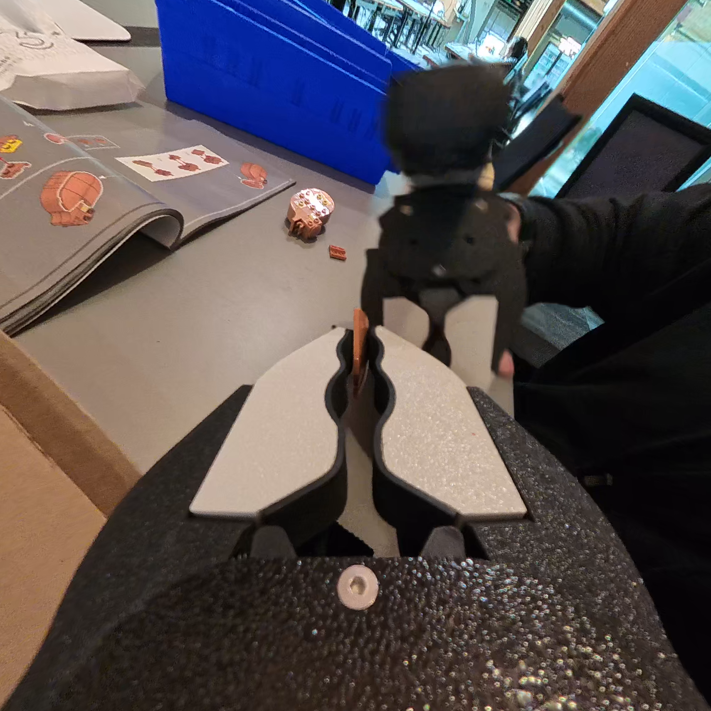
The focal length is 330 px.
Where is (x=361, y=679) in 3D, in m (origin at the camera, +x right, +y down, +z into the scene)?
(0.001, 0.039, 0.040)

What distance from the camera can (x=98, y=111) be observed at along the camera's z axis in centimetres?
31.6

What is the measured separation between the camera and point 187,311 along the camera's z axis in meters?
0.225

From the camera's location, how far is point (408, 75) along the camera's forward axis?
11.2 cm

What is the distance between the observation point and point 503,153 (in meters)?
1.187

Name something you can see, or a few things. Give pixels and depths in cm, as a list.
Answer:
- grey table [171, 349]: 20.4 cm
- thin flat brown lego plate [359, 351]: 12.5 cm
- open picture book [93, 202]: 20.2 cm

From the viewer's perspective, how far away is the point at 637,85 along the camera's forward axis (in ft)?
11.960

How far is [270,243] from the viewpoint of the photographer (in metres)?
0.303

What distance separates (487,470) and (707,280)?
0.295 meters

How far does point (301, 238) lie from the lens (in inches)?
12.85

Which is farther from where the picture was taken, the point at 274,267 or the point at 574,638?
the point at 274,267

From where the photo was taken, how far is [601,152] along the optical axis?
847 mm

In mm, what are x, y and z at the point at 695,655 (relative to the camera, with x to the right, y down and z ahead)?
(175, 154, 167)

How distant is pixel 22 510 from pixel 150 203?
179 millimetres

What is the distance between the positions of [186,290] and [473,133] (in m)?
0.201

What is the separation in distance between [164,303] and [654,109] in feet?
3.586

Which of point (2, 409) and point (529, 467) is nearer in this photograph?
point (529, 467)

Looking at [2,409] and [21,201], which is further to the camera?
[21,201]
